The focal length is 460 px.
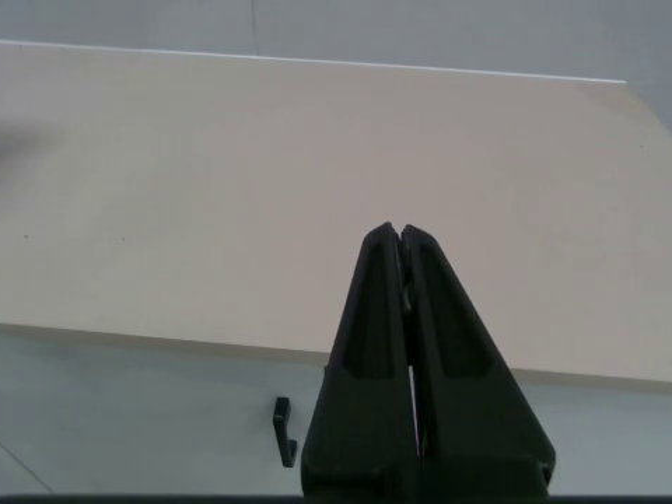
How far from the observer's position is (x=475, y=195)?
43.4cm

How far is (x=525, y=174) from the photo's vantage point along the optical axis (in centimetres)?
46.1

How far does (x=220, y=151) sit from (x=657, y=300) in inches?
16.67

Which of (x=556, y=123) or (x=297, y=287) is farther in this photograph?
(x=556, y=123)

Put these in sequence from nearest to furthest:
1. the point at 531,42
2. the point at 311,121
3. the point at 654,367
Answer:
the point at 654,367
the point at 311,121
the point at 531,42

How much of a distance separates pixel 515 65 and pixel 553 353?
598 millimetres

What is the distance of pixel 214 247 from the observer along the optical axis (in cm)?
37.9

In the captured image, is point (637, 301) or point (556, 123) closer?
point (637, 301)

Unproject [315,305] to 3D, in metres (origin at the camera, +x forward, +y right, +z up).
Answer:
(0.336, -0.014, -0.039)

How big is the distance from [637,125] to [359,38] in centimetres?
44.2

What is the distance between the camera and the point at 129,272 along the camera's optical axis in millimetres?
360

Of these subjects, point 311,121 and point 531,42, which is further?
point 531,42

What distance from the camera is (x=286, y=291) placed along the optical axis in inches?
13.61

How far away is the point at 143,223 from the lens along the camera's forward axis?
0.402 meters

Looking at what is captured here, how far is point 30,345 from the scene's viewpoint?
387 millimetres

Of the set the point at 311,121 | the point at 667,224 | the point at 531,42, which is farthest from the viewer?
the point at 531,42

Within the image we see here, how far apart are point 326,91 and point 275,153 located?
0.158 meters

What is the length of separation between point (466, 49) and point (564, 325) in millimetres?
569

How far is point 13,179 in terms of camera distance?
0.449 m

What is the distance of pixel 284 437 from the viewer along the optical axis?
1.383 ft

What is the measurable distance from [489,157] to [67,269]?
1.329 ft

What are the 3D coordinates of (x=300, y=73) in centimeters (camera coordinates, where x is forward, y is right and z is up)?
(63.6, -4.9, 24.7)

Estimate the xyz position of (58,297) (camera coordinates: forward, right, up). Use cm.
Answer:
(34.3, -20.0, -3.3)
